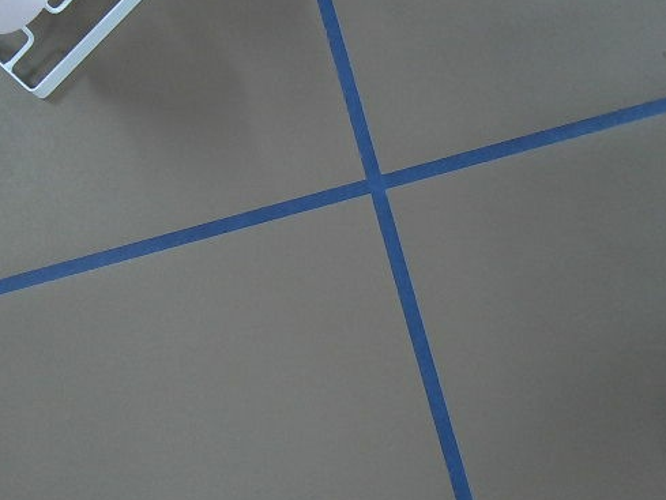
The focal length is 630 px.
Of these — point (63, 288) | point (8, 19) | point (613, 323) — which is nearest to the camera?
point (8, 19)

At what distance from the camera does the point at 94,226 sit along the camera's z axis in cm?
42.5

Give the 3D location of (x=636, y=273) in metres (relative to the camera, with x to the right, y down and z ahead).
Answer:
(0.192, 0.015, 0.398)

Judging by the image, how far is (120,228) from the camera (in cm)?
42.4

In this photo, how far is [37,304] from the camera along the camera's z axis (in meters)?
0.42

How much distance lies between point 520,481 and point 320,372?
140 mm

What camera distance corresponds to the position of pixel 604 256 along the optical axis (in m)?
0.40

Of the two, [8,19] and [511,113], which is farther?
[511,113]

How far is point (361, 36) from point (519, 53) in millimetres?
106

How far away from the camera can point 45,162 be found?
1.421 feet

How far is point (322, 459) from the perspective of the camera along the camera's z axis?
0.40 meters

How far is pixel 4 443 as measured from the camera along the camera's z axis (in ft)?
1.35

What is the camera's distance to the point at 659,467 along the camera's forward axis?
0.38 m

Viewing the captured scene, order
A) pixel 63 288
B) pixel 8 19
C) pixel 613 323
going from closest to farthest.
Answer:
pixel 8 19
pixel 613 323
pixel 63 288

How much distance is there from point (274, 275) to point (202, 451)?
121 millimetres

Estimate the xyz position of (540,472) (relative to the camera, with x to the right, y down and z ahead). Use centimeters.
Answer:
(12.8, 13.7, 38.7)

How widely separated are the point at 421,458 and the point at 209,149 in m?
0.24

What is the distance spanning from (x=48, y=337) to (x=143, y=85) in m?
0.18

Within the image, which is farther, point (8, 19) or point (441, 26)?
point (441, 26)

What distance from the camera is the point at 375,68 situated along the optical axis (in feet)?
1.40

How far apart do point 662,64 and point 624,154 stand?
0.216 feet

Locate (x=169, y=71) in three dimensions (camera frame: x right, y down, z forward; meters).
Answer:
(-0.111, -0.122, 0.435)

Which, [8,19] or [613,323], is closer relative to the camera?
[8,19]
